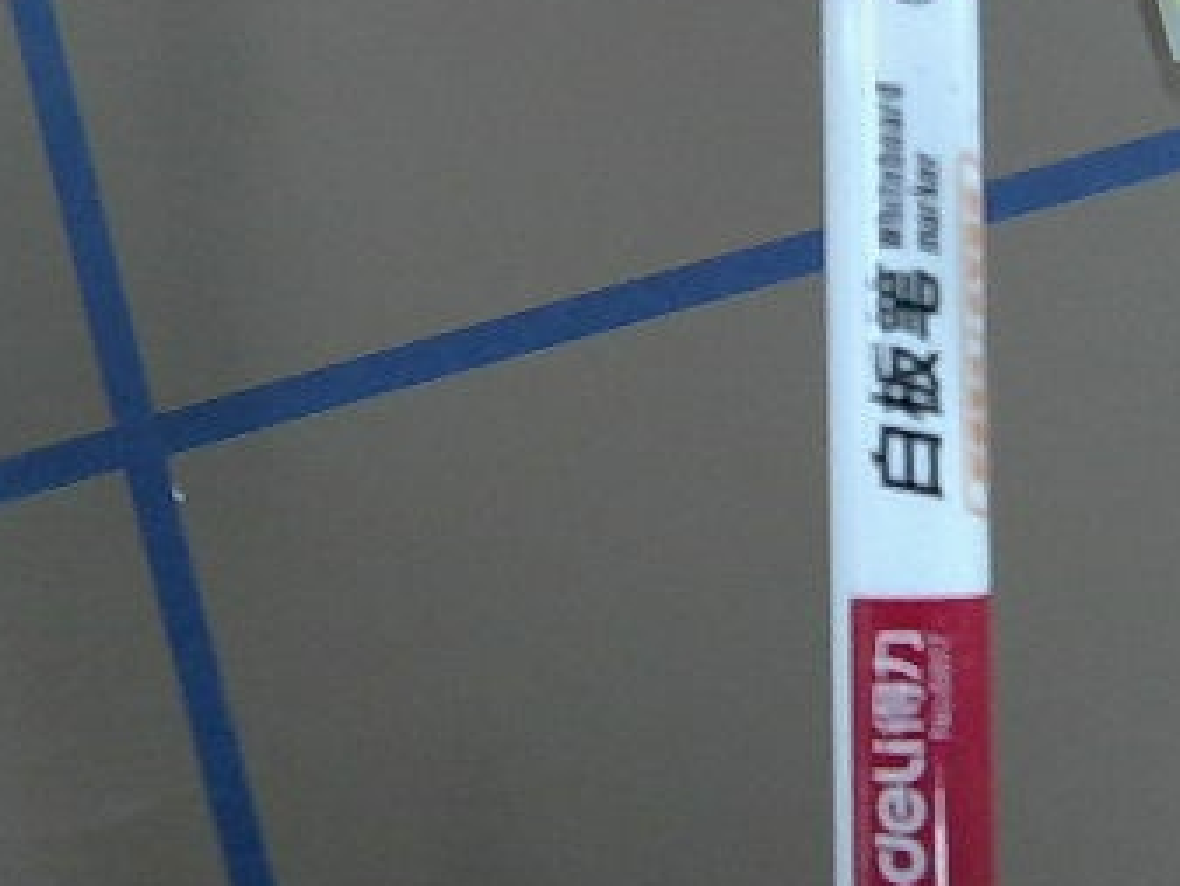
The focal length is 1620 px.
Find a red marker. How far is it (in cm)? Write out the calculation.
Location: (901, 134)
Edge pixels: (830, 445), (984, 442)
Size in pixels = √((984 − 830)² + (445 − 442)²) = 154 px
Real size ≈ 1.4 cm
Distance from the camera = focal length × real size ÷ size in pixels = 1620 × 1.4 ÷ 154 = 14.7 cm
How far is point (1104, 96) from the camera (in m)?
0.383
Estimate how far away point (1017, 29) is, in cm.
38.5
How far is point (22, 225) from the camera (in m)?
0.385
